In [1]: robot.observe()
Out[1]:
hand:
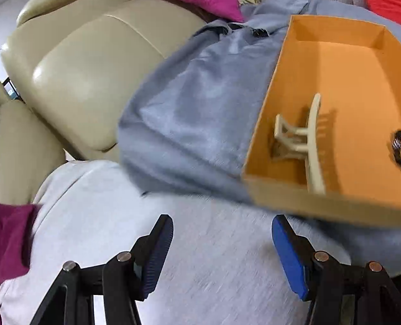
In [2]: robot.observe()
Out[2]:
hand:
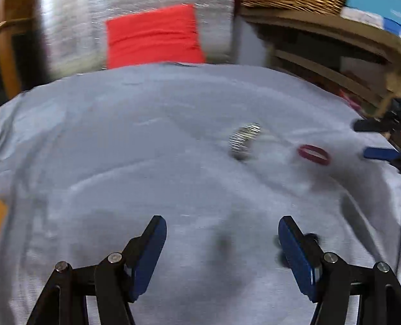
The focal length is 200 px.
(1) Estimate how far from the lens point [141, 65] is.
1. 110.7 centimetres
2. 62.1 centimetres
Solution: 2
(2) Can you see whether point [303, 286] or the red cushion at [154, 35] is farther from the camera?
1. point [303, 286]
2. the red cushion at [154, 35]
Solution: 2
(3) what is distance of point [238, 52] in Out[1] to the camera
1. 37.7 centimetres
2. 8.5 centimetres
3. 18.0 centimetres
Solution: 1
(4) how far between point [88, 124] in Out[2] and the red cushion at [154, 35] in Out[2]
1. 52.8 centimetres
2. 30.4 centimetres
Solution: 1
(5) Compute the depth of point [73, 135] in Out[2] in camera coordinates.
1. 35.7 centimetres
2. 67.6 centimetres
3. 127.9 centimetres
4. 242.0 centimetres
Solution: 1
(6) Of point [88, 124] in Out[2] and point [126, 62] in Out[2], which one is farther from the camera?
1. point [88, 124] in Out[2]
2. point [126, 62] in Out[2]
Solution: 2
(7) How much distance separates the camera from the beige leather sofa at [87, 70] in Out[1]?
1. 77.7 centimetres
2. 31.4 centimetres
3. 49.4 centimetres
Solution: 2
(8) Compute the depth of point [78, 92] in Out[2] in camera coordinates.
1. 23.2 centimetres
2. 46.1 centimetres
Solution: 2
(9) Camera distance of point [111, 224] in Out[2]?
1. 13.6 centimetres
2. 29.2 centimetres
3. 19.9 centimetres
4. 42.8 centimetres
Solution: 3
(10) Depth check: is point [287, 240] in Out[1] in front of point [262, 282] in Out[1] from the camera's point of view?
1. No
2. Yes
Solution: 2
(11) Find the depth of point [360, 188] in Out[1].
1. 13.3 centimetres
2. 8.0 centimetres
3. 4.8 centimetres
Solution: 1
